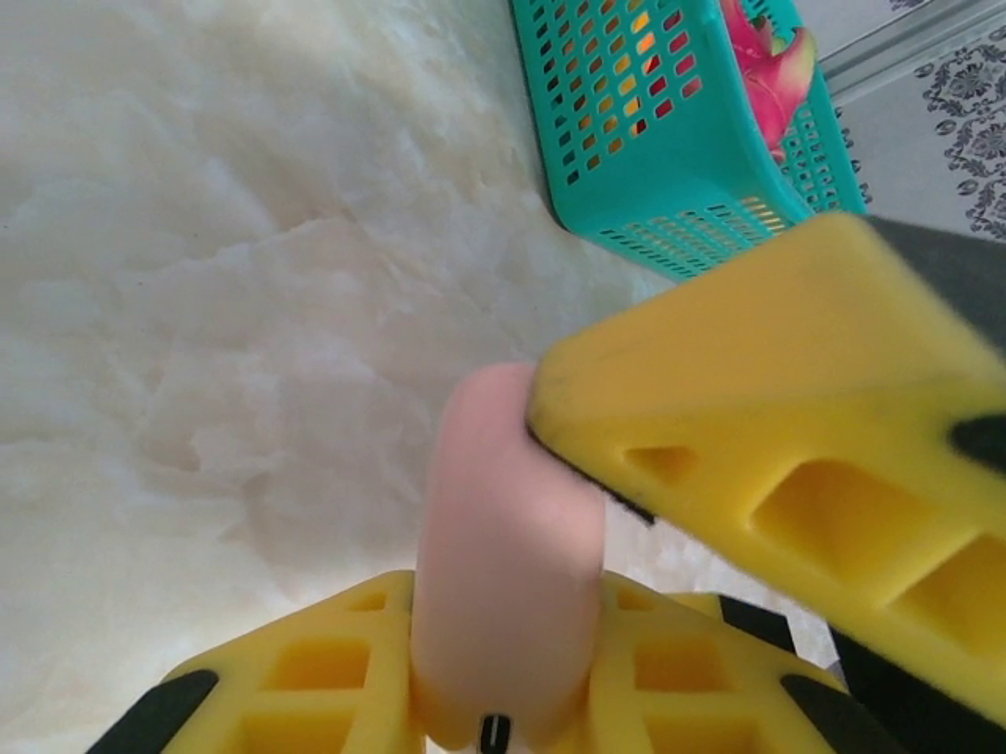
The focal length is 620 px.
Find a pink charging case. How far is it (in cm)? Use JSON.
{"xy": [506, 520], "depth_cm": 6.2}
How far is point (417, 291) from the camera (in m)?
0.219
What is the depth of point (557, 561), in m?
0.062
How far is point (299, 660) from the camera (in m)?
0.068
